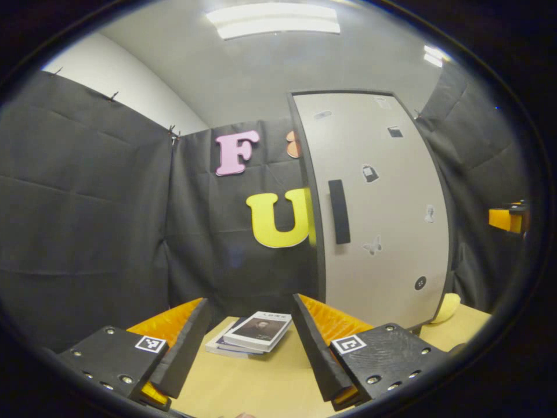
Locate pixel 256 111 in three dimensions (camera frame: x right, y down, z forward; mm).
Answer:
(-275, -1703, 2468)

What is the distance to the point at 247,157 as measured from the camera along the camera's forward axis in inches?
42.80

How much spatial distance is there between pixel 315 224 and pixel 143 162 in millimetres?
1056

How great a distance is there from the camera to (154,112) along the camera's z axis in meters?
1.32

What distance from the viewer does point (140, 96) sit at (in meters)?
1.07

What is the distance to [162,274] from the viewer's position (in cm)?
86.5

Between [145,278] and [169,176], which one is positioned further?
[169,176]

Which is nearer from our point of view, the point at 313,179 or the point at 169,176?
the point at 313,179

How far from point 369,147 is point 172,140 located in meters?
1.35

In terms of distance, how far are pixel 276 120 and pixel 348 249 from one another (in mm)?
1131

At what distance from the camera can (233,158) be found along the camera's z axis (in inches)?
43.32

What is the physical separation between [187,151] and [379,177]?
47.32 inches

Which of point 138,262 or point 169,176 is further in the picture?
point 169,176

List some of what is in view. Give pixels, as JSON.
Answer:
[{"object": "table", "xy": [252, 389]}]

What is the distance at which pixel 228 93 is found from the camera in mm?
1982

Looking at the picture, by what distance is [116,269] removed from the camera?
22.27 inches

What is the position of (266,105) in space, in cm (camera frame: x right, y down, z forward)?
(-12.1, -172.9, 233.5)

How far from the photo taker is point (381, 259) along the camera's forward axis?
0.37 m
